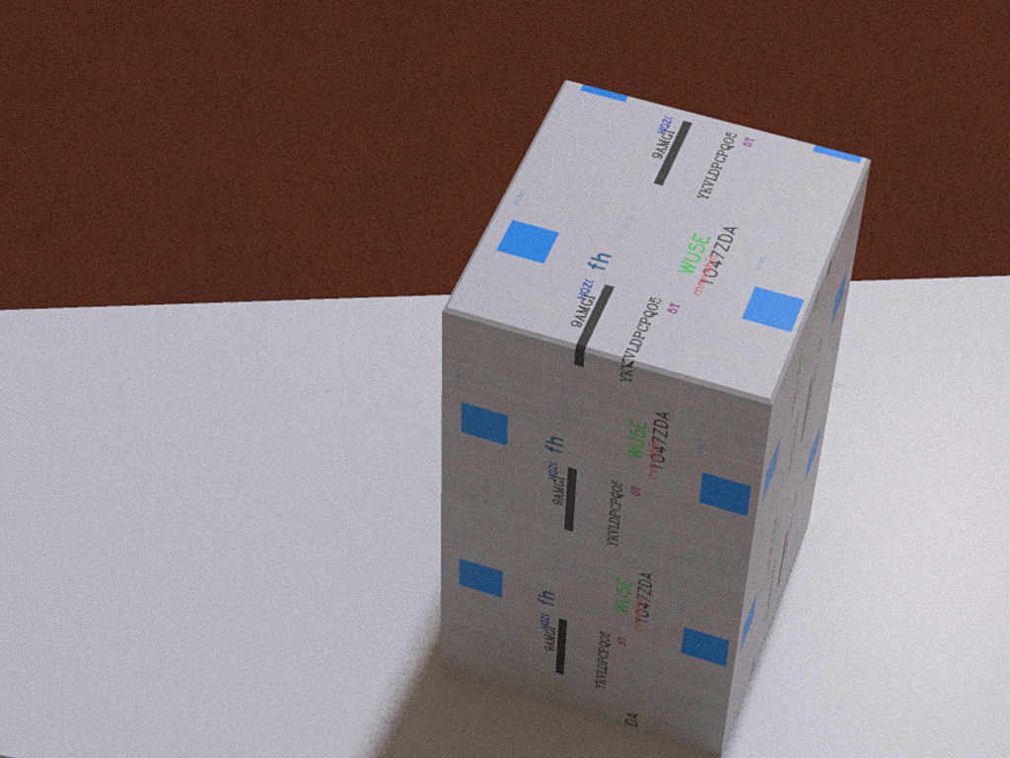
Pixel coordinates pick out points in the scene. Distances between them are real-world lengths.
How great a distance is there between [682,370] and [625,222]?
0.04m

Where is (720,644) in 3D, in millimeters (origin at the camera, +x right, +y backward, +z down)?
(46, -567, 57)

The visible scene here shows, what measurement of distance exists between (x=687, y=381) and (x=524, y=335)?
3.4cm

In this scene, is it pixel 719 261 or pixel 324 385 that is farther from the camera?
pixel 324 385

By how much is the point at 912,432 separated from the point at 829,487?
0.095ft

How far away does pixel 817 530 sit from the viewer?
0.64 metres

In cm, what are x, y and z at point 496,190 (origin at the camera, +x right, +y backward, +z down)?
(-0.5, -164.8, -11.7)

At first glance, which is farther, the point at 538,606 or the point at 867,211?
the point at 867,211

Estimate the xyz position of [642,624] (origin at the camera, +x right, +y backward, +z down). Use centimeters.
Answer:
(3.0, -57.2, 5.3)

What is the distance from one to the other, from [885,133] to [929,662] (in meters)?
1.11

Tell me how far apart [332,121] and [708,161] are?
115.2cm

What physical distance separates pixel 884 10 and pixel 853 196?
125.8 centimetres

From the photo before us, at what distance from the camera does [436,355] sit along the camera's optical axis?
677 mm

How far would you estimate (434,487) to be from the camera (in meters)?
0.65

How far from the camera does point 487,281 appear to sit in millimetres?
526

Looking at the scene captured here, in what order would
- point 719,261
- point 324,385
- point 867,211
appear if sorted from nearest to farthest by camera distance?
point 719,261
point 324,385
point 867,211

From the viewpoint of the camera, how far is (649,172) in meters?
0.55

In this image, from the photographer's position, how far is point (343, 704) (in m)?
0.60

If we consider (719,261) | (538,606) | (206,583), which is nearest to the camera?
(719,261)

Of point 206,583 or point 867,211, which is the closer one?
point 206,583

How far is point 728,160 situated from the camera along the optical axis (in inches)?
21.71

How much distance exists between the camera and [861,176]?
1.803ft

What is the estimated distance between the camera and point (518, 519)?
561 mm
